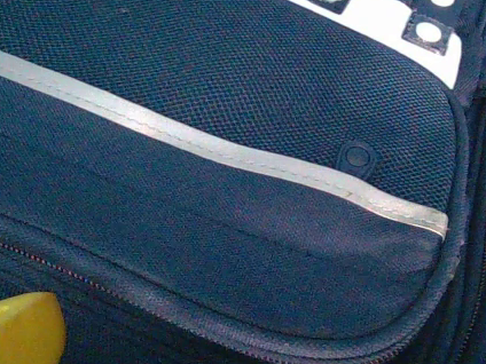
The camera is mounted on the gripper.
### Looking at this frame, should the TCP go left to align with the student bag @ (196,100)?
Options: Yes | No
Yes

